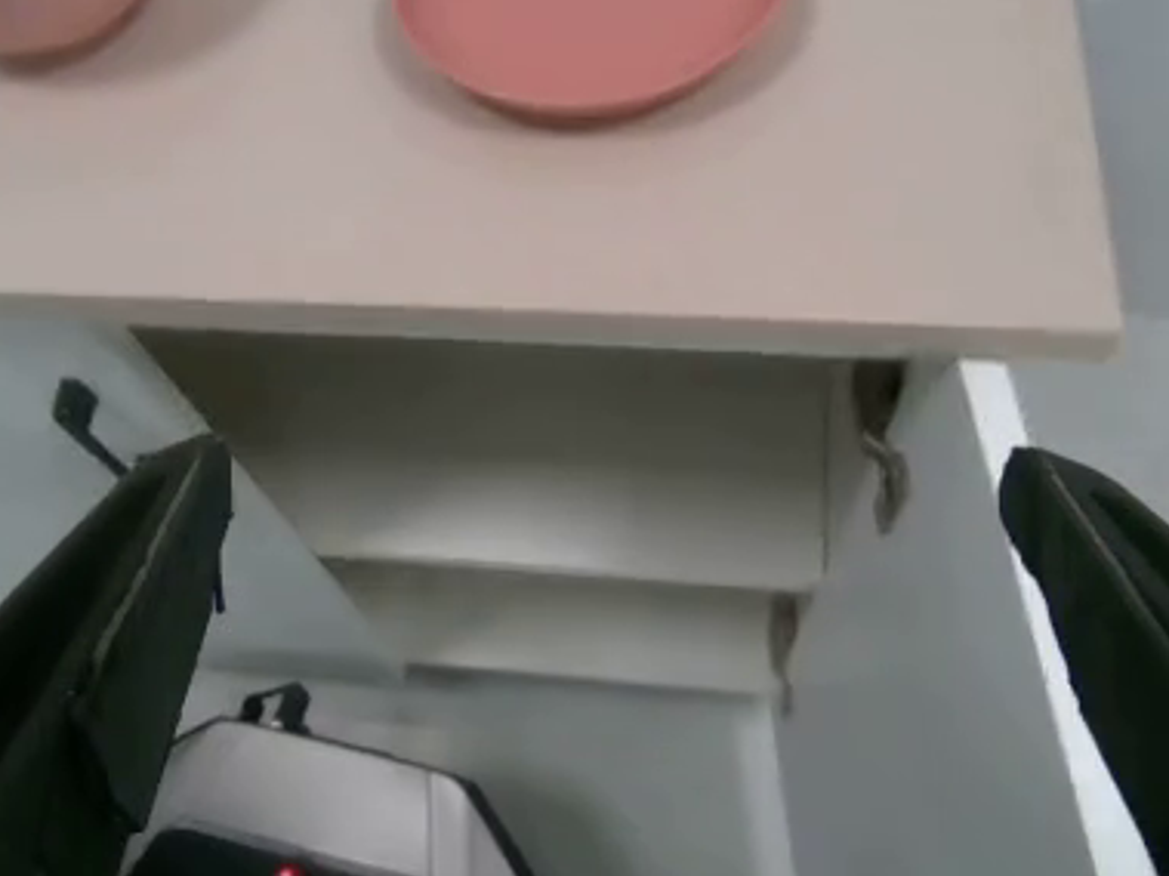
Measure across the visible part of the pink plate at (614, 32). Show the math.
Real size ≈ 14.5 cm
Opposite edges: (405, 32), (760, 32)
Size in pixels = 760 − 405 = 355 px
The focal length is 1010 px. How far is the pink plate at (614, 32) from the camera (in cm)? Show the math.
Depth = focal length × real size / size in pixels = 1010 × 14.5 / 355 = 41.3 cm
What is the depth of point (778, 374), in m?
0.764
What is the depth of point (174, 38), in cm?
43.9
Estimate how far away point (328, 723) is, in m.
1.082
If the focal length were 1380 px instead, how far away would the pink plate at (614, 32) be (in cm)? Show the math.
Depth = focal length × real size / size in pixels = 1380 × 14.5 / 355 = 56.4 cm
